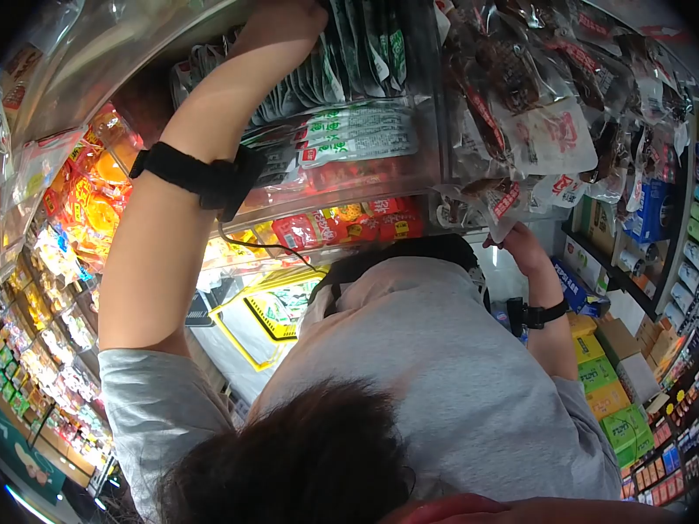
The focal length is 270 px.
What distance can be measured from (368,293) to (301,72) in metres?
0.306

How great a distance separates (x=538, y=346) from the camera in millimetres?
339

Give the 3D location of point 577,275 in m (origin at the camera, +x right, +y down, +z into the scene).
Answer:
(1.226, 0.064, 1.059)

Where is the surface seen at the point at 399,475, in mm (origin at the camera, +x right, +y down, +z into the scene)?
(31, 132, 126)

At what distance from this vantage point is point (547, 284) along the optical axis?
0.337m

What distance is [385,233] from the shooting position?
479 millimetres

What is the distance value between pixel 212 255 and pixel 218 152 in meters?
0.488

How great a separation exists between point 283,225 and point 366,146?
0.820 feet

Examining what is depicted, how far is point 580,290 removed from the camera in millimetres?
981

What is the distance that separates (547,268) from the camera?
13.28 inches

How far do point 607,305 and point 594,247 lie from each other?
1.154ft

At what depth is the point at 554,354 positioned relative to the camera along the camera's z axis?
1.032ft

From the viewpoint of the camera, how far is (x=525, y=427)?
0.471 feet

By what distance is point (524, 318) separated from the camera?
378 mm

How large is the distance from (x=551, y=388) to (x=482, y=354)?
0.316ft

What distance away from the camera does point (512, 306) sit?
0.413 metres

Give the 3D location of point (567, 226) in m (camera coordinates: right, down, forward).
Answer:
(1.187, -0.202, 1.100)

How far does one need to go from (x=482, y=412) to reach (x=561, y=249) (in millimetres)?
1545
